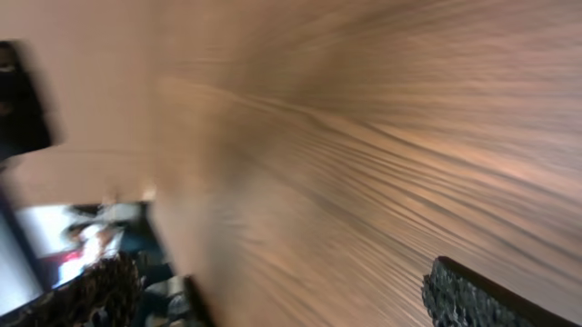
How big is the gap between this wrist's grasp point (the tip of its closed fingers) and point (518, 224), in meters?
0.126

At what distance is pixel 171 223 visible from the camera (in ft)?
2.251

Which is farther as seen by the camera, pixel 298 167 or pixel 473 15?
pixel 298 167

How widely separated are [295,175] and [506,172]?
180mm

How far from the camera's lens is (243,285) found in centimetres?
38.7

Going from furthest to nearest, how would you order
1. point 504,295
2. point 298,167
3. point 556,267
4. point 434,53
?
point 298,167 → point 434,53 → point 556,267 → point 504,295

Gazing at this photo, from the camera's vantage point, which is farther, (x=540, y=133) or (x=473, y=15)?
(x=473, y=15)

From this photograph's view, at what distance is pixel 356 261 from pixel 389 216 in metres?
0.049

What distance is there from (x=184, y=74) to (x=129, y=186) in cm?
43.1

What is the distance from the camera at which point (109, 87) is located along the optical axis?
76.3 cm

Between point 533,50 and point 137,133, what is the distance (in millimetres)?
878

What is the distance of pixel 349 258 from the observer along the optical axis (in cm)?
23.8

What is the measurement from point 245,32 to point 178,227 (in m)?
0.440

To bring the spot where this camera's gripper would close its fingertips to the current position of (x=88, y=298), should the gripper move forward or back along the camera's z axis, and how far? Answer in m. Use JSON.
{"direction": "back", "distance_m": 0.024}

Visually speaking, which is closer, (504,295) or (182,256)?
(504,295)

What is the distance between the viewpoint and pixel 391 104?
0.676ft

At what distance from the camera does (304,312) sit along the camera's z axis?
0.936 feet

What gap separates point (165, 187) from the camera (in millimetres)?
727

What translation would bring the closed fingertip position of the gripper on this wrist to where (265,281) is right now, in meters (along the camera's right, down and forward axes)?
(-0.026, 0.104, 0.247)

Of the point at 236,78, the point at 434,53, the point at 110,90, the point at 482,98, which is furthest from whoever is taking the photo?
the point at 110,90

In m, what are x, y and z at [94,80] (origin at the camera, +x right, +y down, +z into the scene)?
(-0.491, -0.206, 0.739)

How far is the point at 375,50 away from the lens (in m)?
0.217

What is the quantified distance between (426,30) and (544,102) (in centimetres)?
8.0

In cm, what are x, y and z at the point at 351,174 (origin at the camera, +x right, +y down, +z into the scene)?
(5.0, 1.0, 23.6)

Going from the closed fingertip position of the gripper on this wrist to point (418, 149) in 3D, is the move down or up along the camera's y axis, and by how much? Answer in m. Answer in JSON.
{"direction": "up", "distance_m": 0.043}

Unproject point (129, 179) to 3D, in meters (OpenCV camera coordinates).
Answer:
(-0.458, 0.050, 0.848)

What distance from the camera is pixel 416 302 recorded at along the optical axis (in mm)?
190
